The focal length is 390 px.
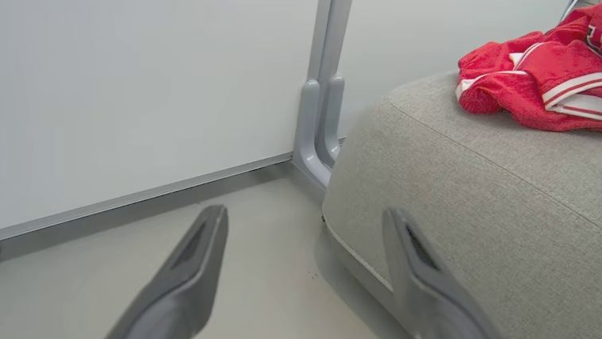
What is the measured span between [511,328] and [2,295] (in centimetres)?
73.0

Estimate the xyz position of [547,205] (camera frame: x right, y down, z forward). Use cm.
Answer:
(24.9, 3.5, 38.7)

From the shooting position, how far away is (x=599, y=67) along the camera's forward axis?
1.392 ft

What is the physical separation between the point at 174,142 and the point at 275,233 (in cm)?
26.3

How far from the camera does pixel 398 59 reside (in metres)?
0.953

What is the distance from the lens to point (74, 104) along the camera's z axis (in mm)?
580

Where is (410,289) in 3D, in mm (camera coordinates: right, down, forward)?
(26, 28, 88)

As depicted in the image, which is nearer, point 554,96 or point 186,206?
point 554,96

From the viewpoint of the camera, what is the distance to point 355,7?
2.634 ft

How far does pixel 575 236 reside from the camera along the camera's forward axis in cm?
36.5

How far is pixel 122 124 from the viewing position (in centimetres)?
63.5

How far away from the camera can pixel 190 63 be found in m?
0.657

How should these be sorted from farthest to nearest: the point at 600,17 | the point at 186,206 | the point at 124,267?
the point at 186,206, the point at 124,267, the point at 600,17

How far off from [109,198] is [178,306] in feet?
2.244

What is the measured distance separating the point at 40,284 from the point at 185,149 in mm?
338

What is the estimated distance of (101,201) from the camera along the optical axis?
0.676 m

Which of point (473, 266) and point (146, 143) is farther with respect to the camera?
point (146, 143)

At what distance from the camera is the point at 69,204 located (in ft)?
2.109

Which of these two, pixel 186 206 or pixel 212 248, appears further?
pixel 186 206

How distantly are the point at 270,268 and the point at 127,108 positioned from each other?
0.364m

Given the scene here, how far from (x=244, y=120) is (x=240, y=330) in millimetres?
398

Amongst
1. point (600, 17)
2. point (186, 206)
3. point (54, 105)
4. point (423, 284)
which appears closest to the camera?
point (423, 284)

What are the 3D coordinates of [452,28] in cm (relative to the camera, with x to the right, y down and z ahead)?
(37.4, -34.6, 100.5)
